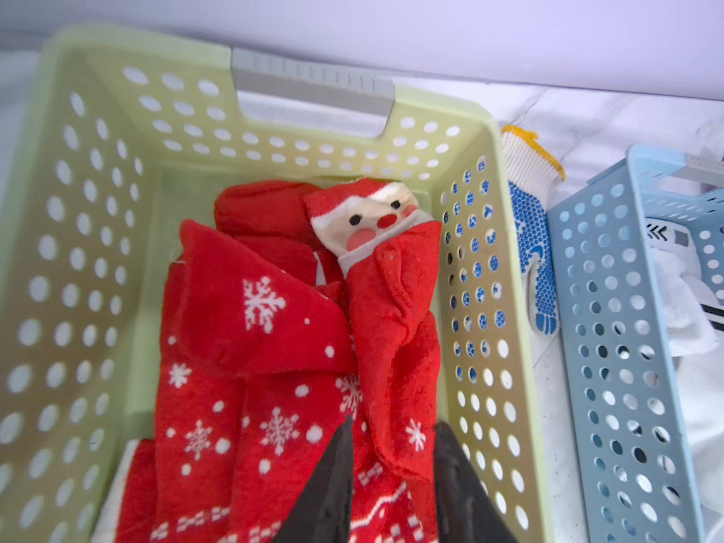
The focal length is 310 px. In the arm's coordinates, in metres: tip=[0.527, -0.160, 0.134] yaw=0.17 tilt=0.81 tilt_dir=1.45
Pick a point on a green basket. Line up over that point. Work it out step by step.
Green basket: pixel (140, 138)
Going straight down, the gripper lands at: (375, 422)
Offset right in the picture ≈ -0.126 m
Offset up in the picture ≈ 0.135 m
Picture right, in the arm's axes = (cos(yaw), sin(yaw)) = (cos(0.17), sin(0.17)) = (0.986, 0.169)
Picture up, in the arm's axes = (-sin(yaw), cos(yaw)) = (-0.169, 0.986)
Move = offset right × picture right + offset up × picture up = -0.126 × (0.986, 0.169) + 0.135 × (-0.169, 0.986) = (-0.147, 0.112) m
New position = tip + move = (0.527, -0.160) + (-0.147, 0.112) = (0.380, -0.048) m
Length of the move = √((-0.147)² + 0.112²) = 0.185 m
Lined up already (within 0.02 m)? 0.185 ≥ 0.02, so no
